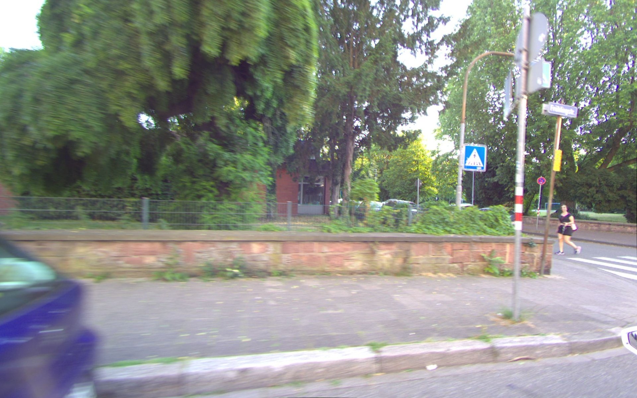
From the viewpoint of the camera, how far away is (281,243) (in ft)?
18.3

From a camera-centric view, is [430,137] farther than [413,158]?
No

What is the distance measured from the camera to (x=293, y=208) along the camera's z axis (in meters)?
19.2

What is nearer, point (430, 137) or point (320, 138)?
point (320, 138)

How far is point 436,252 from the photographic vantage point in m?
6.25

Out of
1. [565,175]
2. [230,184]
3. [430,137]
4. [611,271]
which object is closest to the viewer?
[230,184]

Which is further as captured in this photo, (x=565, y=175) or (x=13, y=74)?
(x=565, y=175)

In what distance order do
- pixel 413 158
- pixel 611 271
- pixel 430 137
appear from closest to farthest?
pixel 611 271 → pixel 430 137 → pixel 413 158

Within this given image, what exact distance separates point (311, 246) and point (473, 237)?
130 inches

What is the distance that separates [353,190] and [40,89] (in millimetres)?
5378

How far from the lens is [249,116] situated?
7690mm

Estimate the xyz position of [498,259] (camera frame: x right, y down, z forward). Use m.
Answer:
(3.57, 1.13, 6.59)

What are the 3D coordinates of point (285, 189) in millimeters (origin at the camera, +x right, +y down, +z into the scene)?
(-2075, -646, 19121)

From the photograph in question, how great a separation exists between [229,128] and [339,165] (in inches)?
381

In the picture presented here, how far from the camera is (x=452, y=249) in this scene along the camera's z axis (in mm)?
6405

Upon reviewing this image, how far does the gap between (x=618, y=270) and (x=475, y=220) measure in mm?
4071

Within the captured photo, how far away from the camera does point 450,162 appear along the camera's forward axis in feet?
120

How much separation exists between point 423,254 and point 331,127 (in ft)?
25.0

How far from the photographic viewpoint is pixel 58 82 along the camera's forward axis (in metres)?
4.49

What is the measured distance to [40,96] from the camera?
4404 mm

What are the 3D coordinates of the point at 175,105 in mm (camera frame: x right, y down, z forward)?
(-3302, -2080, 7406)

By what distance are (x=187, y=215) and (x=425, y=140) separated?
149 feet

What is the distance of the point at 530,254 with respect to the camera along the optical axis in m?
6.73
